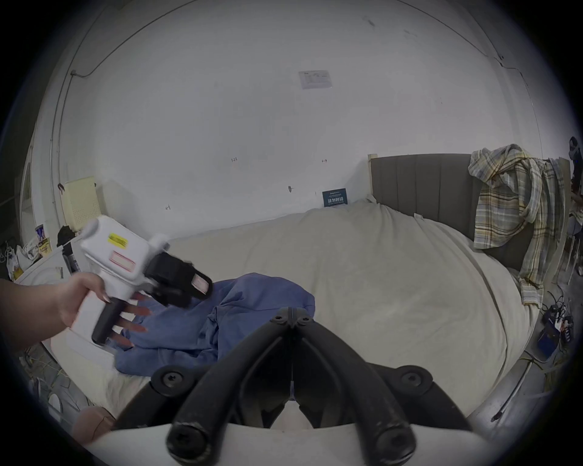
[request] Please determine whether point (300, 360) is closer to the camera than point (384, 274).
[reply] yes
[request] Please determine whether point (413, 242) is closer to the camera than point (402, 121).
[reply] yes
[request] Please determine whether point (367, 181) is closer to the camera than point (393, 288).
[reply] no
[request] How far apart, point to point, are point (300, 360) and point (402, 121)? In cm, please. A rough figure will do. Leave out the unit.
[reply] 163
[request] Measure how far point (384, 274) and point (413, 242) are from each other. In cm, please. A rough figure will do. Leave out the unit.
[reply] 20
[request] Can you estimate how far point (393, 288) is from point (188, 216)? In cm, please. A rough figure will do. Leave out the unit.
[reply] 136
[request] Need depth of point (188, 216) from the camera. In cm, please. A rough figure will do. Leave out the unit.
[reply] 119
